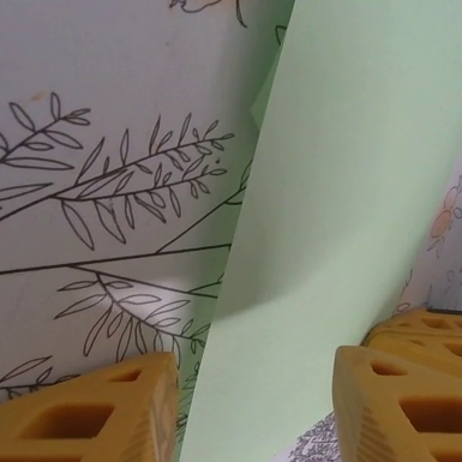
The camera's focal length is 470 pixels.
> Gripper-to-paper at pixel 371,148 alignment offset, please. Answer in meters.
I'd say 0.029 m right and 0.032 m up.
